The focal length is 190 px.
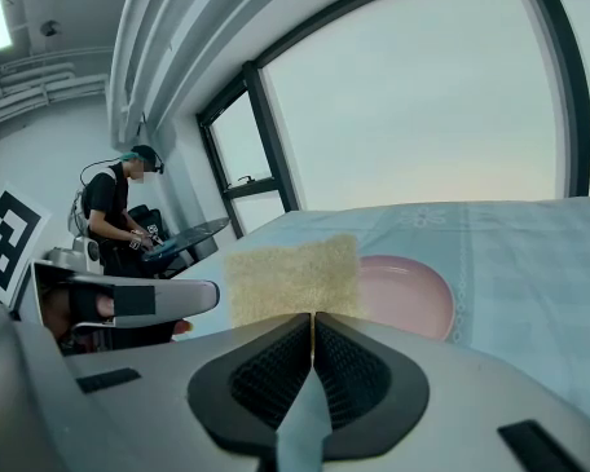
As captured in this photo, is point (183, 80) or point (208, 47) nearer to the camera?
point (208, 47)

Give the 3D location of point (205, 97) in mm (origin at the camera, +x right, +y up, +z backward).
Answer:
(-818, 1186, -1401)

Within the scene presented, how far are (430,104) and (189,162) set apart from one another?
6.519ft

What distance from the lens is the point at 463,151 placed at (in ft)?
2.092

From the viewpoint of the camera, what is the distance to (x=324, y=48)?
0.805 metres

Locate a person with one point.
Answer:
[114, 206]

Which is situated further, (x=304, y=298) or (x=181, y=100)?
(x=181, y=100)

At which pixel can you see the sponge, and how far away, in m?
(287, 277), 0.124 m

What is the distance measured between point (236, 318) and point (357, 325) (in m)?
0.077

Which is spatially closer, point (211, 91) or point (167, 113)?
point (211, 91)

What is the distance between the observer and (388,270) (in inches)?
14.03

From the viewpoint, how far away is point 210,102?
152.7 cm

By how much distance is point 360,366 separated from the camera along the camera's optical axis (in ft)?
0.231

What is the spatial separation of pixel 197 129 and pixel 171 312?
218.9 centimetres

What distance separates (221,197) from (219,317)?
5.983ft

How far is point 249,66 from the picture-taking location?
3.491 feet

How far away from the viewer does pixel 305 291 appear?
0.403ft

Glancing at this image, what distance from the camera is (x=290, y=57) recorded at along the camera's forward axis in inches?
37.49

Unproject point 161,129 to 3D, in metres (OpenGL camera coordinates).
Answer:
(-1.564, 1.166, -1.831)
